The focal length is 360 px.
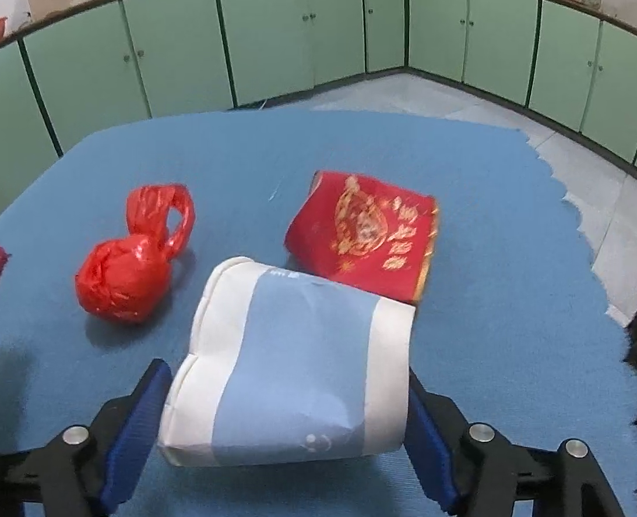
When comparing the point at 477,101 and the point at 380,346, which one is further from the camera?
the point at 477,101

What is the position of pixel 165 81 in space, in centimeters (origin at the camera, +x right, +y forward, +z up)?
(-66.1, 135.2, 80.2)

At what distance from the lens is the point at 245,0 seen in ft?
4.403

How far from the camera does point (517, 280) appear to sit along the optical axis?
0.631 ft

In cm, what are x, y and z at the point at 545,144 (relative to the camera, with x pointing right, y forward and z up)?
(117.5, 150.2, 57.9)

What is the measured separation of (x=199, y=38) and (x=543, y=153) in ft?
5.528

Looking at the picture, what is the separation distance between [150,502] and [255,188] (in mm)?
225

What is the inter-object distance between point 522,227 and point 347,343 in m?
0.191

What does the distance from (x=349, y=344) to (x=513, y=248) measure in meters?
0.166

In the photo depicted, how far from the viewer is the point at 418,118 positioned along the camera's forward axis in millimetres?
361

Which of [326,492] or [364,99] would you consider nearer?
[326,492]

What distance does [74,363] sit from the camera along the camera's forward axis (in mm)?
160

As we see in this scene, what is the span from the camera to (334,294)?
114 mm

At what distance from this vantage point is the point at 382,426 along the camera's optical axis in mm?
91

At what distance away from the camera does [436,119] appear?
0.360 meters

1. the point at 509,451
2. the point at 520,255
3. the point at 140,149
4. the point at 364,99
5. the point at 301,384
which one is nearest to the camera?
the point at 509,451

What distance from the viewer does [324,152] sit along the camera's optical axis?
0.311m

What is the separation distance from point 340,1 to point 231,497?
2.188 m

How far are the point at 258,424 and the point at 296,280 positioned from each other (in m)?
0.050

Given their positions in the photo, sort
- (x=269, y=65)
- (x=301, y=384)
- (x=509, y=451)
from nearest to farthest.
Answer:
1. (x=509, y=451)
2. (x=301, y=384)
3. (x=269, y=65)

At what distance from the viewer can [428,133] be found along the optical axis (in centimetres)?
33.4

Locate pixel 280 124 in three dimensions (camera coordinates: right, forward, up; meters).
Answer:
(-0.038, 0.361, 0.143)
